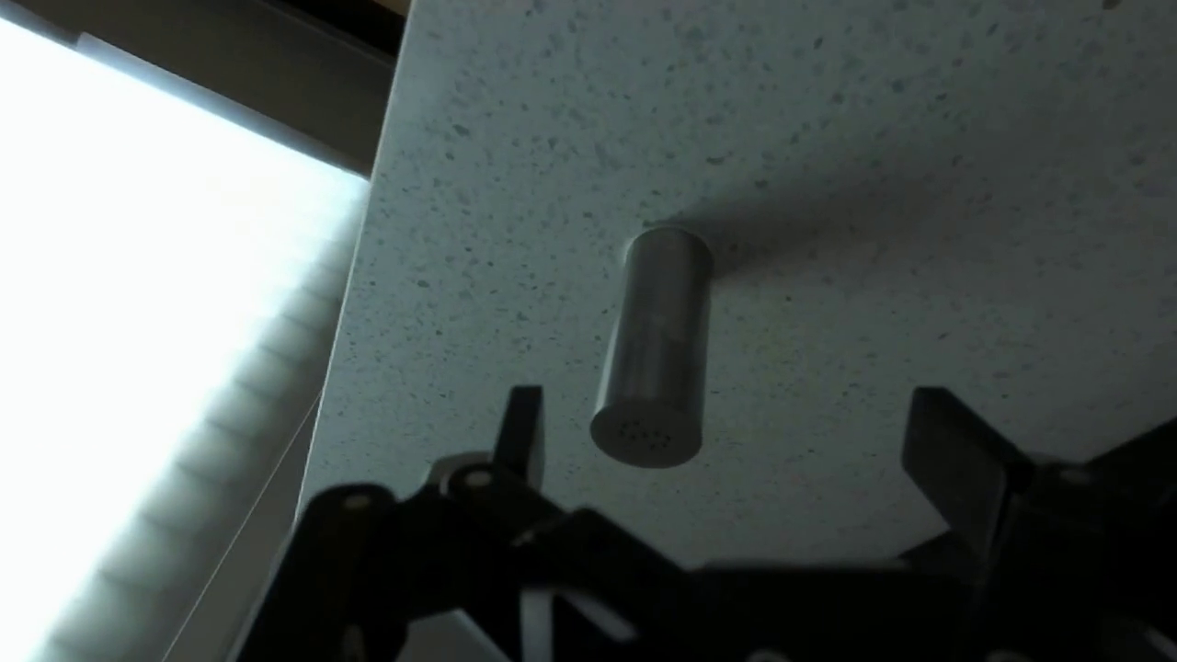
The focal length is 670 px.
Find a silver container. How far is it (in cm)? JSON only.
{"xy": [656, 341], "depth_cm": 19.8}
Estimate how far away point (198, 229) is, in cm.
78.2
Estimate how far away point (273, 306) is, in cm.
76.3
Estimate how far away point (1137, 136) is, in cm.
18.9
